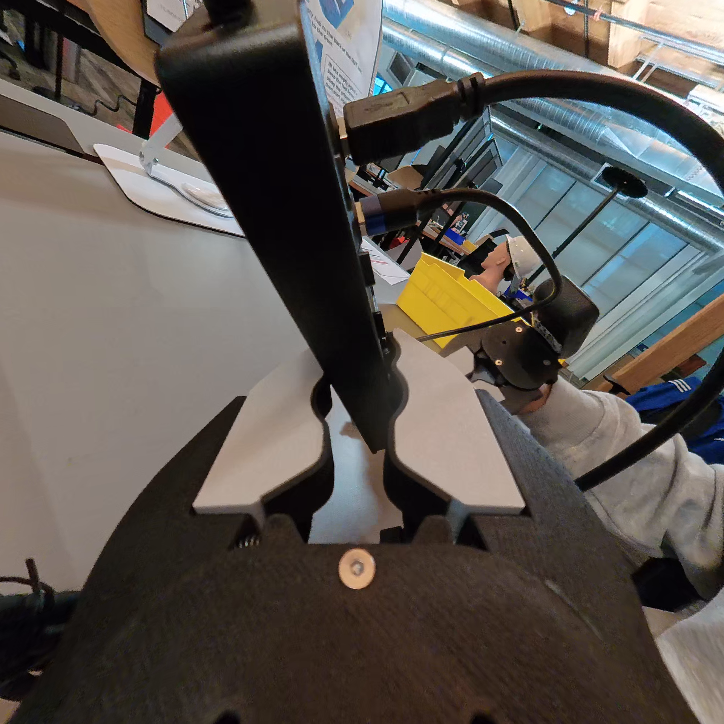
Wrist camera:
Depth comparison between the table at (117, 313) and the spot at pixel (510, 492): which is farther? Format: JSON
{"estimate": "table at (117, 313)"}
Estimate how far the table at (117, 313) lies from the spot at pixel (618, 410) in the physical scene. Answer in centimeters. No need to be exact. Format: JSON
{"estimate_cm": 50}
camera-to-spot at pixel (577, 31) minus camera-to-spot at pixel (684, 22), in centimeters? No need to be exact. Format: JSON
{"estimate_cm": 93}
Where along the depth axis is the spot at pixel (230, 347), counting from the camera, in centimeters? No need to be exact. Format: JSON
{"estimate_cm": 25}
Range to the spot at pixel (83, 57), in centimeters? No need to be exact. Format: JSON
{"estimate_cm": 330}
